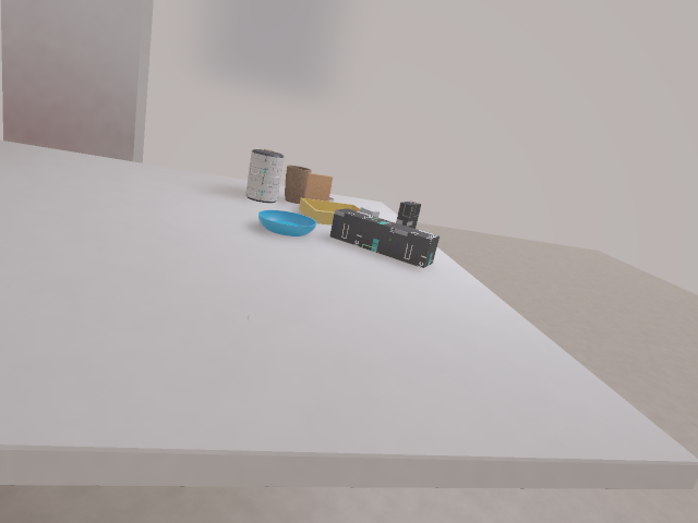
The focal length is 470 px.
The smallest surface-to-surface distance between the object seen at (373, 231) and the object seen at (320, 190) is 8 inches.
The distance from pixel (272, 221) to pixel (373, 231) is 7 inches.
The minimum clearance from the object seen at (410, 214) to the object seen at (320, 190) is 7 inches.
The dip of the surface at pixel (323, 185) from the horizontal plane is 90 deg.
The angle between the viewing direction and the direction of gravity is 73 deg.
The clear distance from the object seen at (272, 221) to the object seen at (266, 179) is 6 inches.
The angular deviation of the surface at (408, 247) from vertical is 0 deg.
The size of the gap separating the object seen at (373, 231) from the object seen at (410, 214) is 5 inches.
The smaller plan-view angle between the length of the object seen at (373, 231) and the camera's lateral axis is 29 deg.
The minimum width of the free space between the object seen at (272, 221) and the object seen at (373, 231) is 1 inch.
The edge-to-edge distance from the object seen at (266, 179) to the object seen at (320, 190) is 2 inches.
